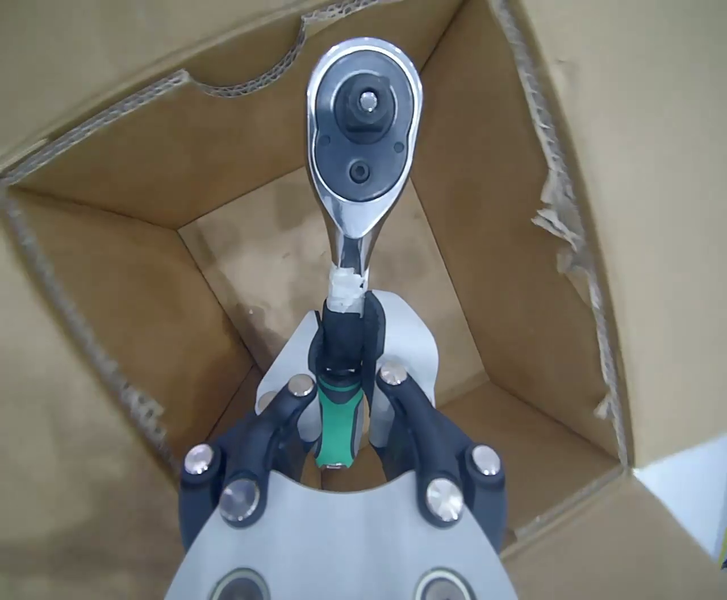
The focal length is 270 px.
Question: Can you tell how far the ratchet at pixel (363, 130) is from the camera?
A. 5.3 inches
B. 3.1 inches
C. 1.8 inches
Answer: B

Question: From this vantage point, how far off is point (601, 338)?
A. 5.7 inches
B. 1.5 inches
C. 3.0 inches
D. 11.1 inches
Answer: A

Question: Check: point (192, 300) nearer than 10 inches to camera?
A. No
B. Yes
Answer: B

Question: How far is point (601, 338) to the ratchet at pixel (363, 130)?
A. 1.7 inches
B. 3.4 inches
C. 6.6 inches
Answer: C

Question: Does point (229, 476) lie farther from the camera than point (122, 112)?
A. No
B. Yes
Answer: A

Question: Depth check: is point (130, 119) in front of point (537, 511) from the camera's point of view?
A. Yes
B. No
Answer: A

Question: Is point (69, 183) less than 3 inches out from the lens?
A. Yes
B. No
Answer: B

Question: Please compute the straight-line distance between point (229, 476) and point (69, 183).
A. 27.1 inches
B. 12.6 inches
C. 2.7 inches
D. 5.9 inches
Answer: D

